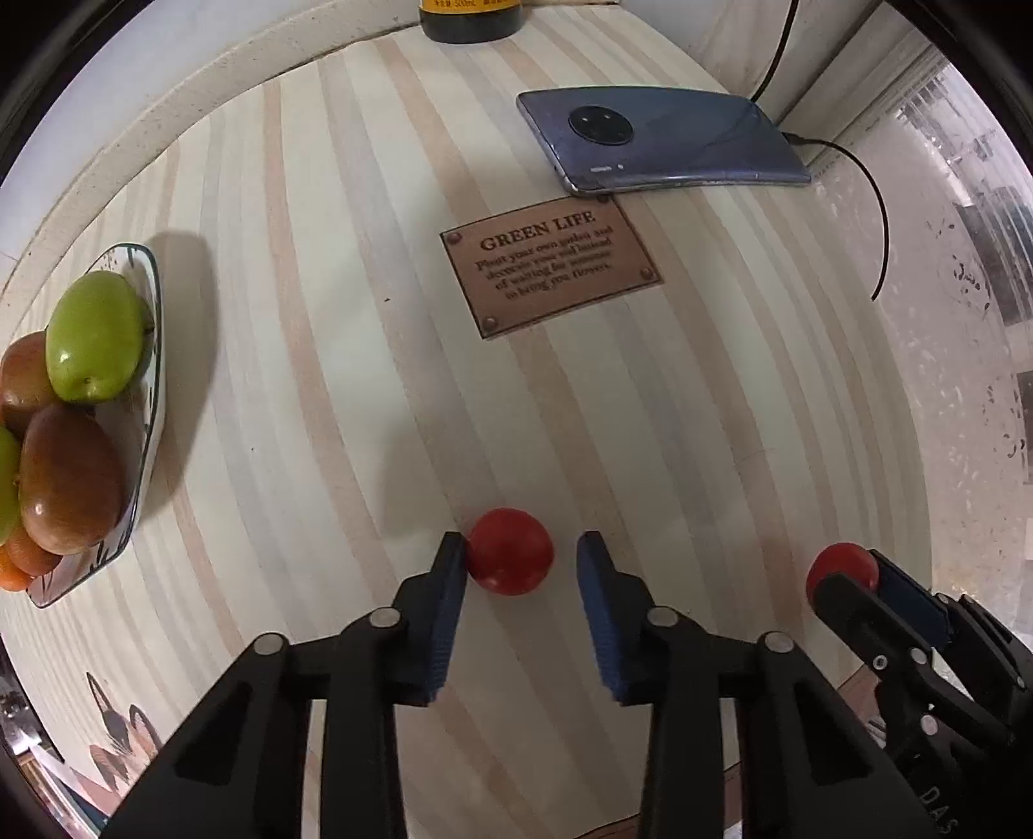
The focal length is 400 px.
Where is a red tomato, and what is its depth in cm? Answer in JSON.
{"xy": [511, 550], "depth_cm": 11.0}
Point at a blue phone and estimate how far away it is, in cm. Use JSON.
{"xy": [659, 139], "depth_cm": 13.6}
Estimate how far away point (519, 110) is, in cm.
14.1
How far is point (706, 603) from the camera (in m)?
0.13
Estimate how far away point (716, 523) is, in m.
0.13
